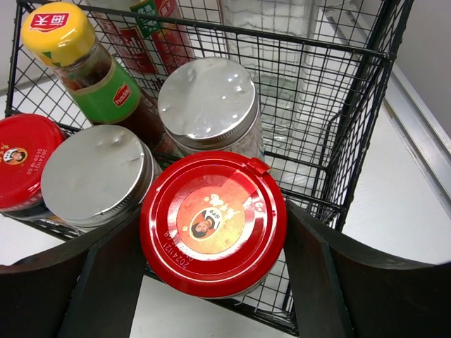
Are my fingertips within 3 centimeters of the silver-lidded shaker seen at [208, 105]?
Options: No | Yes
No
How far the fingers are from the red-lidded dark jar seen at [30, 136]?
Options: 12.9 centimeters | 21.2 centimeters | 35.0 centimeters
12.9 centimeters
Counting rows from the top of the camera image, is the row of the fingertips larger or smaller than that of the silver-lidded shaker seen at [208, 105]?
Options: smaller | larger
larger
